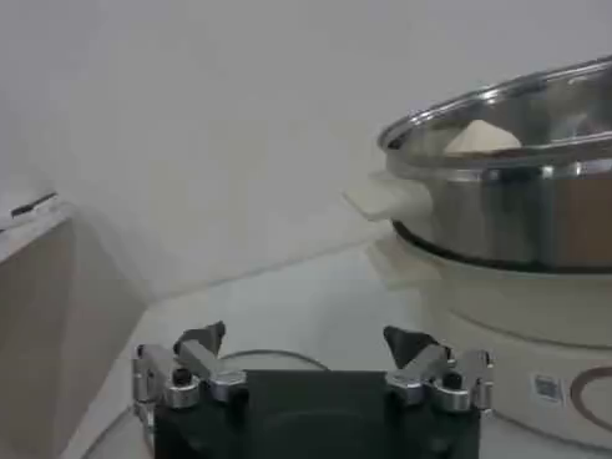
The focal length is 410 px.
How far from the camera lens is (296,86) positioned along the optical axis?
0.626 meters

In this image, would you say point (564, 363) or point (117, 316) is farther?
point (117, 316)

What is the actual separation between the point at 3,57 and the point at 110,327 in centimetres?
48.5

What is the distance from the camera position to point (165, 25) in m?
0.590

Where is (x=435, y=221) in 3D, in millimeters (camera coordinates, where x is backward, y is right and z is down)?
(-277, 85, -5)

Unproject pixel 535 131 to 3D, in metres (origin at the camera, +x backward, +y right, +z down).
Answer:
(-0.435, 0.236, -0.101)

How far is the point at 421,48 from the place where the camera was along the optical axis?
24.05 inches

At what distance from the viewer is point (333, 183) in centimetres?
68.2

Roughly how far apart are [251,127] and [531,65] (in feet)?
1.411

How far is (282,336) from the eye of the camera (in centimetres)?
53.4

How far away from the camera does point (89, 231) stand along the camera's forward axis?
69.7 centimetres

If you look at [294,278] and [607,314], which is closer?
[607,314]

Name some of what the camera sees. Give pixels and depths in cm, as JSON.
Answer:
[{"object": "steamer", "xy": [539, 212], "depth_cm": 22.1}]

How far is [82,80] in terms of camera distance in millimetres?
611

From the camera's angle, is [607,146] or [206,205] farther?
[206,205]

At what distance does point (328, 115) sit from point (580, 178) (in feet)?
1.556

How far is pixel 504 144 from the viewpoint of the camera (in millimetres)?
398

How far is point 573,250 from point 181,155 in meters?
0.570
